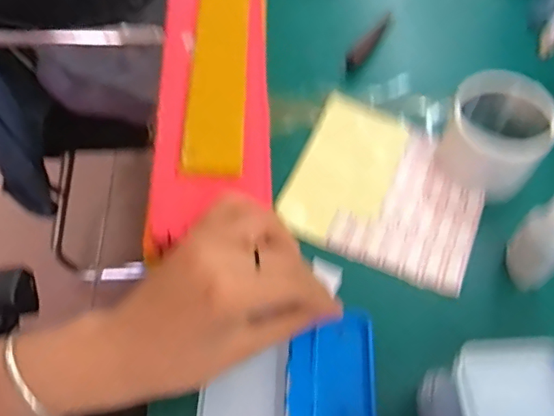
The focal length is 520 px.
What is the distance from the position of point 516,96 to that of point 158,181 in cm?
28.9

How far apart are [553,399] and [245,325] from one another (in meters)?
0.162

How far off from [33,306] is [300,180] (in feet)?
0.705

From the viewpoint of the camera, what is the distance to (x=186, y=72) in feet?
1.367

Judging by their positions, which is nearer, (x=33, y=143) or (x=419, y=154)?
(x=419, y=154)

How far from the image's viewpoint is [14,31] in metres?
0.698

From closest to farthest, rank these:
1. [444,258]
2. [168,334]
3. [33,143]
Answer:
[168,334]
[444,258]
[33,143]

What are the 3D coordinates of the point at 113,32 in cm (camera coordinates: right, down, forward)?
(-21.3, -22.7, 70.0)

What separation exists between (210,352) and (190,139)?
0.515 ft

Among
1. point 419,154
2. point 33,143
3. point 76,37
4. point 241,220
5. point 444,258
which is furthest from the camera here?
point 33,143

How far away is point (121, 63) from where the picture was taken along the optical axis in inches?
29.88

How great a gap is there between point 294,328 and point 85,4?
0.616 m

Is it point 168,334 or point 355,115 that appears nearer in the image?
point 168,334

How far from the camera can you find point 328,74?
1.610ft

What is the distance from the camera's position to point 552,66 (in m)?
0.496

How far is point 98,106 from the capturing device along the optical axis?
812 mm

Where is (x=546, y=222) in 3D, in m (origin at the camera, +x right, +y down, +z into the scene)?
(0.178, 0.009, 0.337)

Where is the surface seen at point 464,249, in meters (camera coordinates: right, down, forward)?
(0.143, 0.032, 0.391)

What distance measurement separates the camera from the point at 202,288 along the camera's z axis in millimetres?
271

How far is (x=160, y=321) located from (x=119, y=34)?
0.531 meters

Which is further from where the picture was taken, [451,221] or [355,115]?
[355,115]

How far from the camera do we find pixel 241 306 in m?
0.281

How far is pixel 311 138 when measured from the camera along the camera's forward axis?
0.446m
